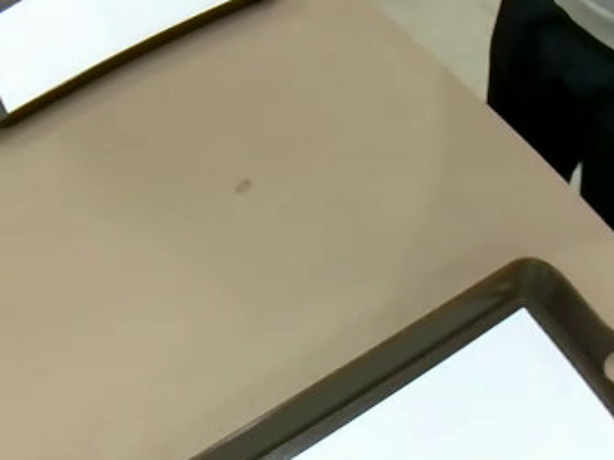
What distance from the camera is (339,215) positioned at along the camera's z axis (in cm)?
56.5

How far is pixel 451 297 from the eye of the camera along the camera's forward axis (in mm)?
515

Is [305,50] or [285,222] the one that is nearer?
[285,222]

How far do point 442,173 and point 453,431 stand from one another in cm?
23.5

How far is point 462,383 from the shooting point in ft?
1.535

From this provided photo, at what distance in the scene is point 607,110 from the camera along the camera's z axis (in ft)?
2.394

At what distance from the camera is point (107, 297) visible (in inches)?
21.42

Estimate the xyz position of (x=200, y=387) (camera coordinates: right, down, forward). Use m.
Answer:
(-0.082, 0.120, 0.492)

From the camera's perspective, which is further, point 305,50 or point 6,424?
point 305,50

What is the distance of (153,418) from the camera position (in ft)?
1.582

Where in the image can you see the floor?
(431,32)

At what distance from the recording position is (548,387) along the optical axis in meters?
0.460

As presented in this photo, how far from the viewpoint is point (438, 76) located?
64.6 cm

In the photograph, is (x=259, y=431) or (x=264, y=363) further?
(x=264, y=363)

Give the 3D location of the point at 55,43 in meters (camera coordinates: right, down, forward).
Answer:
(-0.297, -0.231, 0.735)

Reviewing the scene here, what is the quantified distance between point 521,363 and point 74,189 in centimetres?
43.4

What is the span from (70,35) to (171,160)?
258 millimetres

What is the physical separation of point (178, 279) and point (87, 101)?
25.7cm
